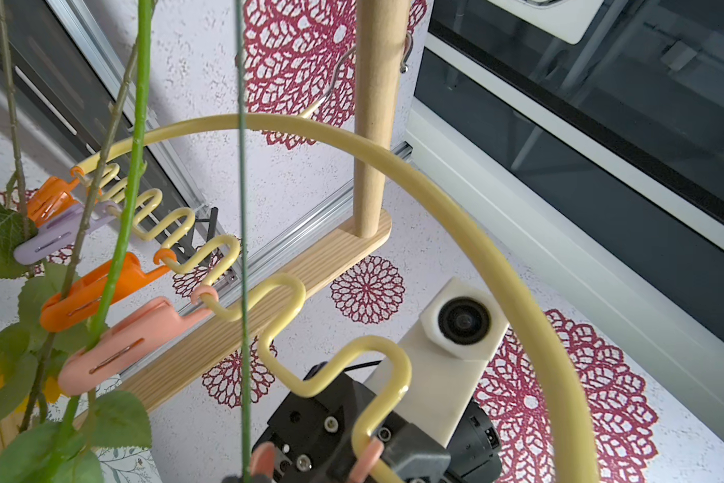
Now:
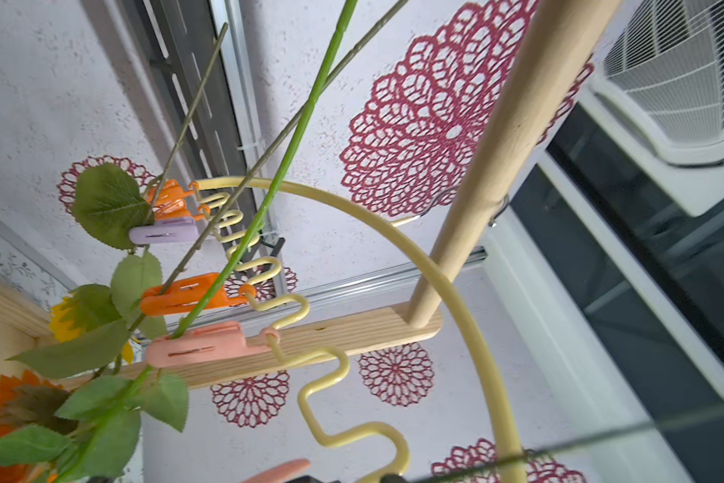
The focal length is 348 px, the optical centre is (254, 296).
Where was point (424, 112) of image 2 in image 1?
[304, 22]
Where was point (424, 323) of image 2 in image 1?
[375, 229]
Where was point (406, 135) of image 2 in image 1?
[295, 54]
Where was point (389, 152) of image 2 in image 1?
[285, 78]
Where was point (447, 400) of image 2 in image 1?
[422, 297]
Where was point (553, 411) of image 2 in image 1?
[515, 266]
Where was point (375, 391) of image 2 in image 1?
[356, 317]
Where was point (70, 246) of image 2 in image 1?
out of view
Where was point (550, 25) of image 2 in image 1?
out of view
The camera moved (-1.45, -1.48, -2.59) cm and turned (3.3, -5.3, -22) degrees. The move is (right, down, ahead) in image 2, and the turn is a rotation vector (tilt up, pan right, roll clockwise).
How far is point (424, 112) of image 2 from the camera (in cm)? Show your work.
Same point in image 1: (304, 22)
Lens distortion: small, but non-square pixels can throw off triangulation
Estimated depth ≈ 52.5 cm
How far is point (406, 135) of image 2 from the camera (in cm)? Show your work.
Same point in image 1: (295, 54)
Lens distortion: small, but non-square pixels can throw off triangulation
Estimated depth ≈ 55.6 cm
